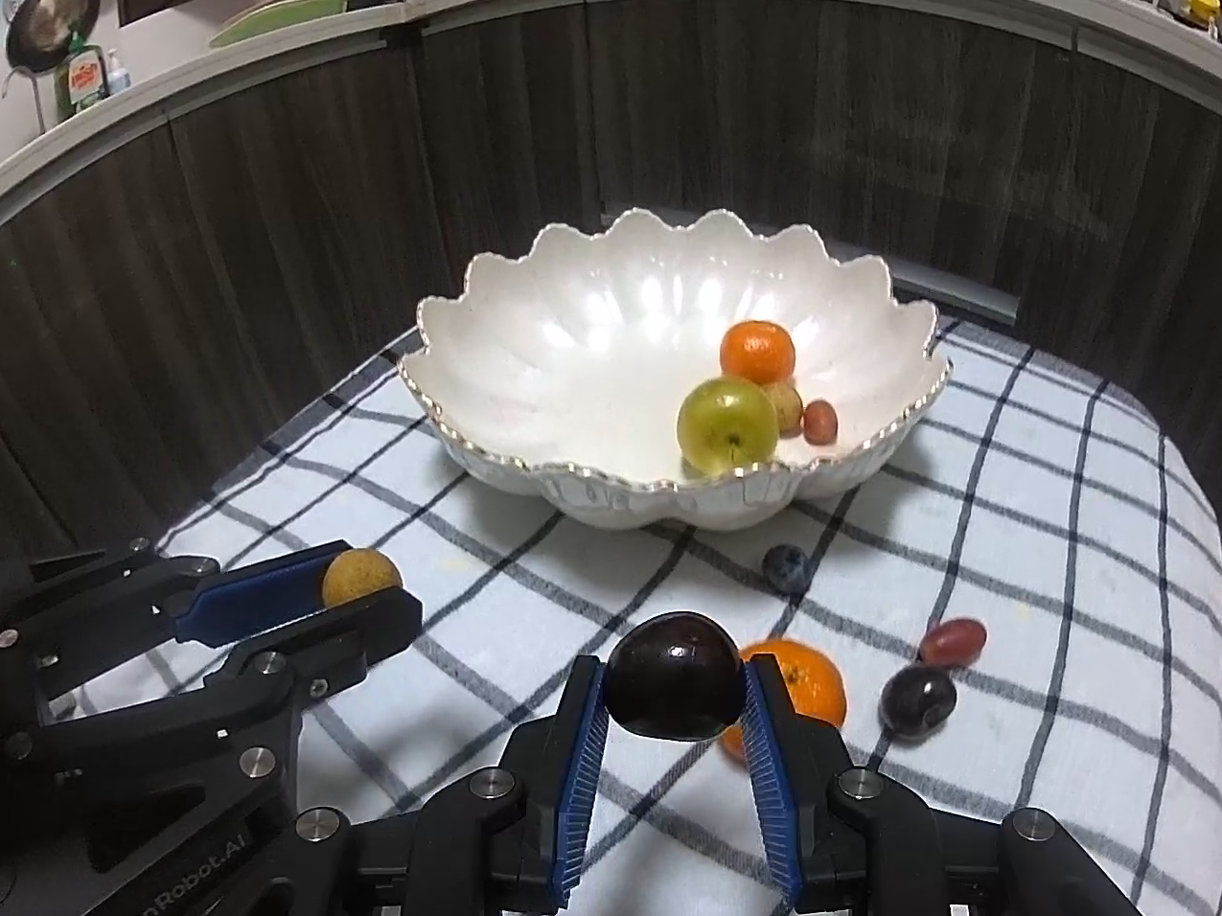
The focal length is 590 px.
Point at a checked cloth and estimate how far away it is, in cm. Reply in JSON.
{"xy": [1035, 508], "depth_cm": 27.5}
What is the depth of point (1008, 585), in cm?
24.1
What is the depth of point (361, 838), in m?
0.066
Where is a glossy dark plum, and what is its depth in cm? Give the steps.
Position in the image: (673, 681)
Edges: (604, 676), (742, 676)
Apparent span = 742 - 604 = 138 px
Actual span ~ 2.7 cm
Distance from the camera = focal length * actual span / apparent span = 590 * 2.7 / 138 = 11.5 cm
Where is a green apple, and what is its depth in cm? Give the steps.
Position in the image: (726, 422)
Edges: (678, 437), (775, 409)
Apparent span = sqrt((775 - 678)**2 + (437 - 409)**2) = 101 px
Actual span ~ 4.6 cm
Distance from the camera = focal length * actual span / apparent span = 590 * 4.6 / 101 = 26.9 cm
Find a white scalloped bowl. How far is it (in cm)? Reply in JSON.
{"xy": [550, 378], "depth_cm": 34.7}
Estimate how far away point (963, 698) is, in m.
0.206
